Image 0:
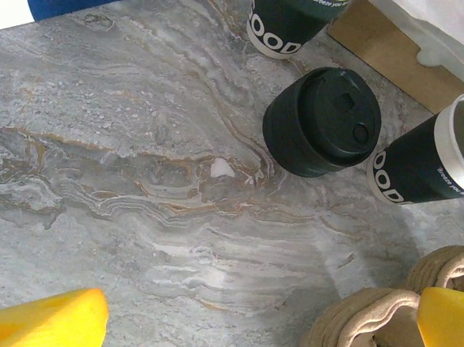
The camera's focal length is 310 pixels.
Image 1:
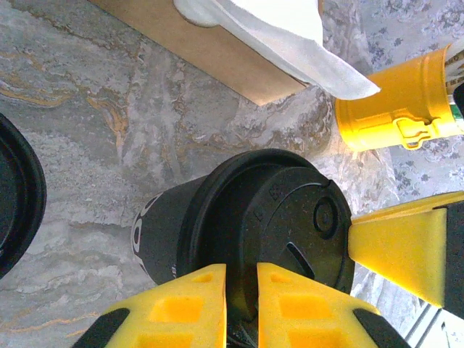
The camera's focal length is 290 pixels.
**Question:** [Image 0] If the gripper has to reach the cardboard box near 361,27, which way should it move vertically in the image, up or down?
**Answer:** Up

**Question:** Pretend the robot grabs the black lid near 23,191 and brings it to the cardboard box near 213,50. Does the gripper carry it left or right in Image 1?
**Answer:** Right

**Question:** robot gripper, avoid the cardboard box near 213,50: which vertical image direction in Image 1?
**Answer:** Down

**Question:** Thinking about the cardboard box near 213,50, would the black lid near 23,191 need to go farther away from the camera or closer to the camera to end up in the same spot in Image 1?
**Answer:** Farther

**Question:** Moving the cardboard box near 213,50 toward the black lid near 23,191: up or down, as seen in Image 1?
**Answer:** Down

